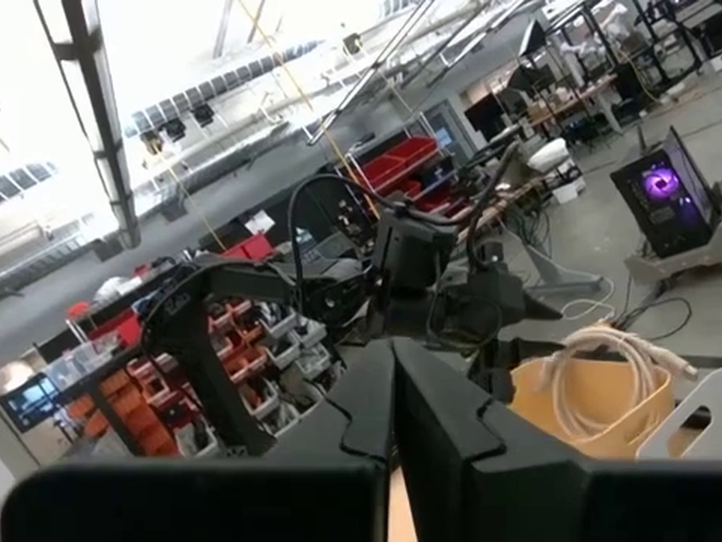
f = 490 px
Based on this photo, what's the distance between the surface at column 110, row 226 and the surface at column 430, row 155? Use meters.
It's about 3.000 m.
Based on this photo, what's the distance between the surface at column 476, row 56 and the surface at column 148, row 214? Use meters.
It's about 3.600 m.
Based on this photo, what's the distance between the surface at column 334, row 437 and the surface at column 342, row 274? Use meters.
It's about 0.450 m.
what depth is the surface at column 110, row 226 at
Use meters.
Somewhere near 4.146 m.
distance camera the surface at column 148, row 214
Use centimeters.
Depth: 445.0 cm.
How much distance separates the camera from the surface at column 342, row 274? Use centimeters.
51.2 cm, roughly.
